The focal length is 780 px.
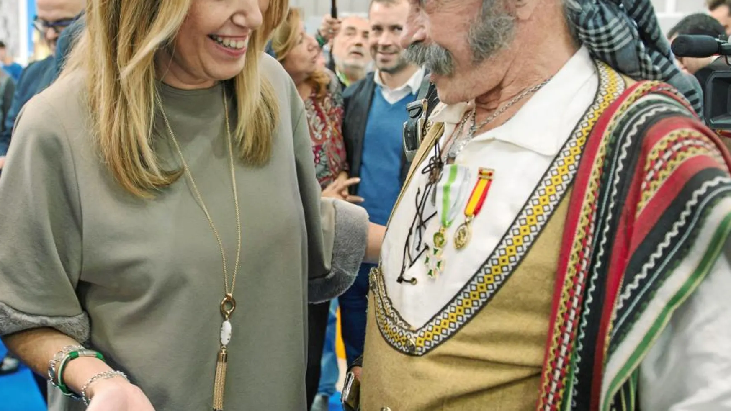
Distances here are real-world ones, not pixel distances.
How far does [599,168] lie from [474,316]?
0.30 metres

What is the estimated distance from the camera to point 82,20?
1560 millimetres

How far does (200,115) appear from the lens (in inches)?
59.4

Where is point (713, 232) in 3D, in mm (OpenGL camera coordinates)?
(412, -33, -923)

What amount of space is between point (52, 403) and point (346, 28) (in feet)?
12.2

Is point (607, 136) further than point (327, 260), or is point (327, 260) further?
point (327, 260)

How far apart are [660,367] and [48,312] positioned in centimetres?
99

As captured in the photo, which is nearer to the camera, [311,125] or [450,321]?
[450,321]

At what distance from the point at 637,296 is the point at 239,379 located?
0.81 meters

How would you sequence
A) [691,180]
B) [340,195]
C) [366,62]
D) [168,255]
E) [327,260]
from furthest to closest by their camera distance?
[366,62] > [340,195] > [327,260] > [168,255] > [691,180]

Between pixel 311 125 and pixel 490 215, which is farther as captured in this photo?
pixel 311 125

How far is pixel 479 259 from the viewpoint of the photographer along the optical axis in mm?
1191

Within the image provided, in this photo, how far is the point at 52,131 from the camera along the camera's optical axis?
52.5 inches

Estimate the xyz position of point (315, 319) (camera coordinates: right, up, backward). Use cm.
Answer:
(-20, -46, -315)

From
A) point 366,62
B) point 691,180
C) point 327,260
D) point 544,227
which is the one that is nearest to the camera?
point 691,180

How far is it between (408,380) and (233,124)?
63 cm

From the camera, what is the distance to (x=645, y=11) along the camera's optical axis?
1.22 metres

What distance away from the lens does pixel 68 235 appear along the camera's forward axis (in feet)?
4.44

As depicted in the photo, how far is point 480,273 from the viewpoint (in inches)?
46.7

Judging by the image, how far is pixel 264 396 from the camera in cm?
152

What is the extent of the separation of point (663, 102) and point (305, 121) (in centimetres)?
85

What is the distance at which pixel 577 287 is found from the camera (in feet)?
3.47

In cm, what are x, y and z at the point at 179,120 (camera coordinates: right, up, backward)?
(-35, 16, -148)
